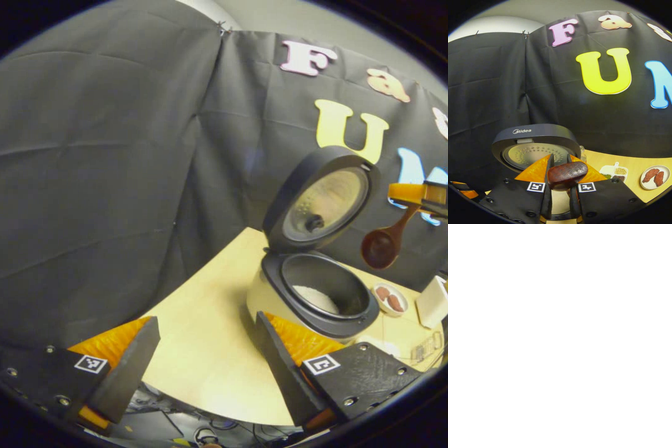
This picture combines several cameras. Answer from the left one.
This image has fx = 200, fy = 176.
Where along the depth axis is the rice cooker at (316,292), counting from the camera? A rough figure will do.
17 inches
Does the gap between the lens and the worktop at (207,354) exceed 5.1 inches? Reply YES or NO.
YES
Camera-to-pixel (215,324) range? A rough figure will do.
15 inches
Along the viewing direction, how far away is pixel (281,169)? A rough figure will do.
32 inches
